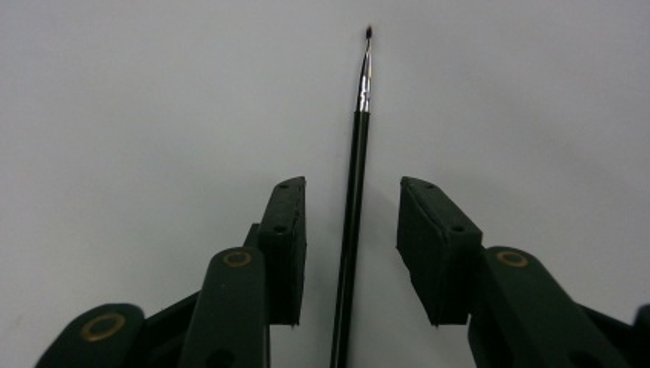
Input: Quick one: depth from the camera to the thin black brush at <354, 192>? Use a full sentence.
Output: Judging by eye, the thin black brush at <354, 192> is 126 mm from the camera.
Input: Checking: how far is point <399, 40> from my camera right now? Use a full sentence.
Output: The distance from the camera to point <399, 40> is 135 mm.
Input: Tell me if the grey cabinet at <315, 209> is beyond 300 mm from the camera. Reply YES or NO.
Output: I can't tell, because I don't see any grey cabinet.
